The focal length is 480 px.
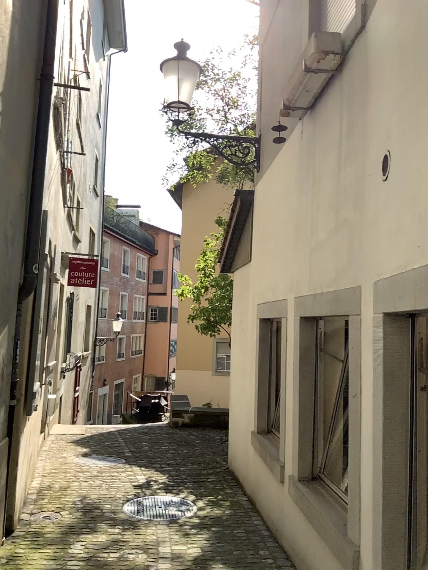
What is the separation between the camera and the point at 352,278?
255cm

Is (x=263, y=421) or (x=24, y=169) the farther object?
(x=263, y=421)

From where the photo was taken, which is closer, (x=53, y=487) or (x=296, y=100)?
(x=296, y=100)

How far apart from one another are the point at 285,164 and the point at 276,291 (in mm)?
1119

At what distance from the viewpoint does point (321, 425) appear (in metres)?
3.56

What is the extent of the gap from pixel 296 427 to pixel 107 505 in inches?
84.6

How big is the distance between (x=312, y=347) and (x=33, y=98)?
280 centimetres

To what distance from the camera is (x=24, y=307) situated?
12.3 feet

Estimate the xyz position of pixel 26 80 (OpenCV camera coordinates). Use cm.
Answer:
(-132, -143, 334)

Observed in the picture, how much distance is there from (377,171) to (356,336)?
0.83 metres

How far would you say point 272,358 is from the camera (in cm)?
489

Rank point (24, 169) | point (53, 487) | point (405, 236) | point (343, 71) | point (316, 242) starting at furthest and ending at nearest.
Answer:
point (53, 487) → point (24, 169) → point (316, 242) → point (343, 71) → point (405, 236)

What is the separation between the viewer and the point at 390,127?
79.9 inches

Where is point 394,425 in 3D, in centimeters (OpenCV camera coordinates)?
(77, 61, 203)

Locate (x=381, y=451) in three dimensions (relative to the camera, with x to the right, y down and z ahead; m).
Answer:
(0.72, 0.73, 2.05)

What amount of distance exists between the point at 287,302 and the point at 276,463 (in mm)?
1376

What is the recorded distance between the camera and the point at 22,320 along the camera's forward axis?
12.2 feet

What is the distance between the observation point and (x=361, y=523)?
219 cm

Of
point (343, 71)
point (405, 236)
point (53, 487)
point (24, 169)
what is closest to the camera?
point (405, 236)

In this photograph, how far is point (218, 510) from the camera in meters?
4.52

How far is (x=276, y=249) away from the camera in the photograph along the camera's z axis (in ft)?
14.2

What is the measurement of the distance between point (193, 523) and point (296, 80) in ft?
12.0
